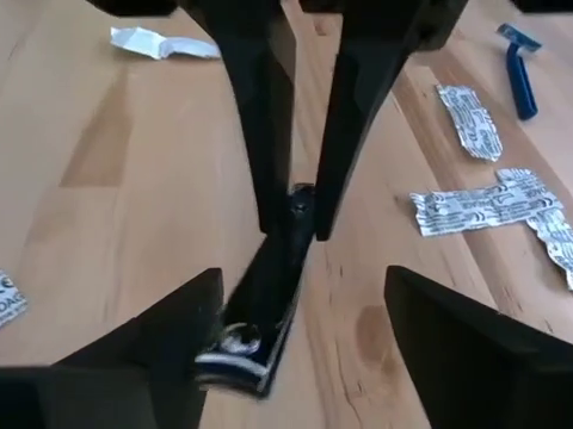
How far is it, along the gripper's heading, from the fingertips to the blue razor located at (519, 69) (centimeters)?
24.1 cm
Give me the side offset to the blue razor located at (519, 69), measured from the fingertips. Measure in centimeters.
right by 19.1 cm
